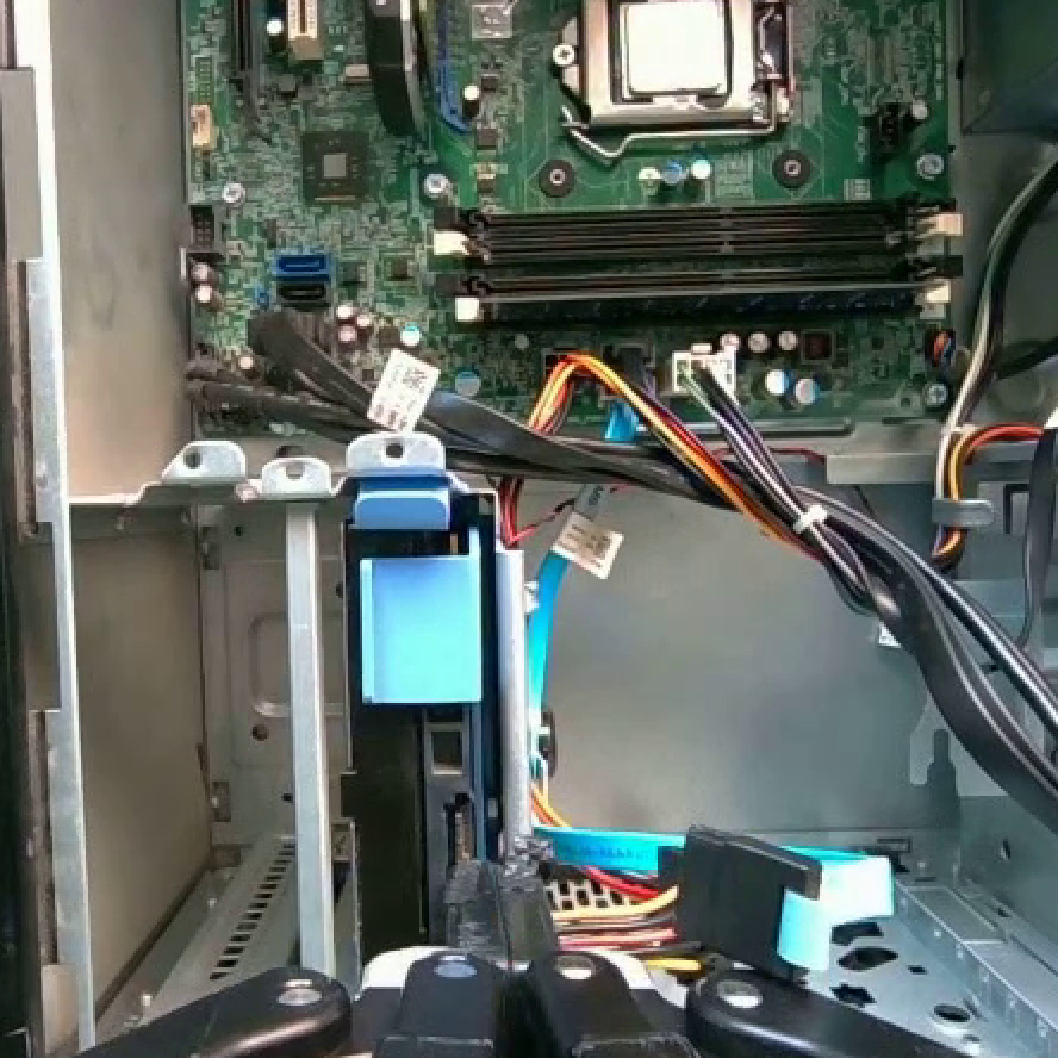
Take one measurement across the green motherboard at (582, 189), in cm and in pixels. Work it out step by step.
Physical size ≈ 24.3 cm
Edges: (191, 189), (949, 189)
Size in pixels = 949 − 191 = 758 px
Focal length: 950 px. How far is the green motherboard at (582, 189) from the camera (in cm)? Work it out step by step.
Distance from the camera = focal length × physical size / size in pixels = 950 × 24.3 / 758 = 30.5 cm
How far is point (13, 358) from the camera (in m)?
0.155
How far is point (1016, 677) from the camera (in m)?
0.217
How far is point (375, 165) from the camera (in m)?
0.303
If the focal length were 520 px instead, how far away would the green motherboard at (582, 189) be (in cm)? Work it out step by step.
Distance from the camera = focal length × physical size / size in pixels = 520 × 24.3 / 758 = 16.7 cm
